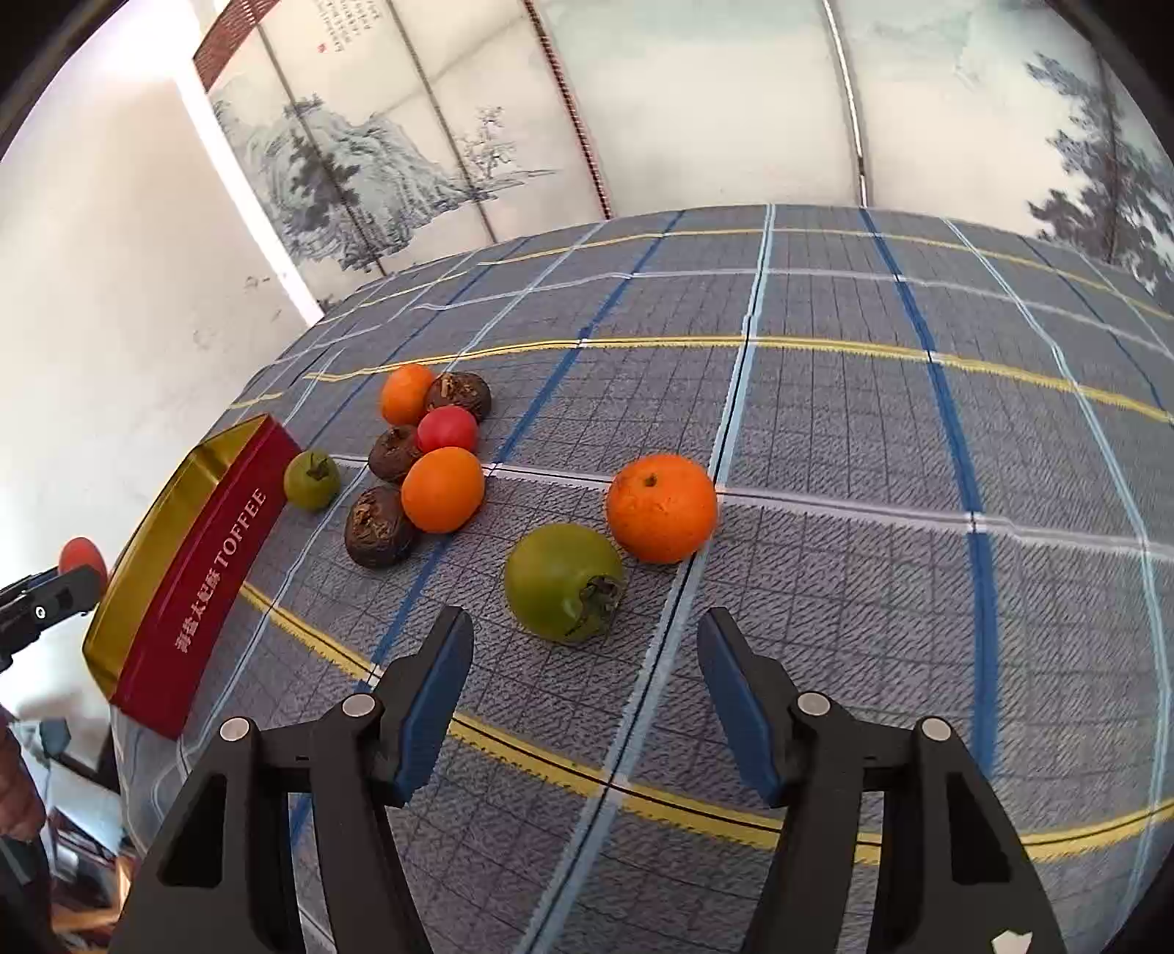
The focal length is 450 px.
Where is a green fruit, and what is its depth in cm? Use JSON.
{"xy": [564, 571], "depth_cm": 12.6}
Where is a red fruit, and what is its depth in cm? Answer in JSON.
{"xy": [450, 425], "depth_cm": 21.2}
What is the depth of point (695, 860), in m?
0.087
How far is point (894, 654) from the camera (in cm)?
10.5
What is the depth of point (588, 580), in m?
0.125
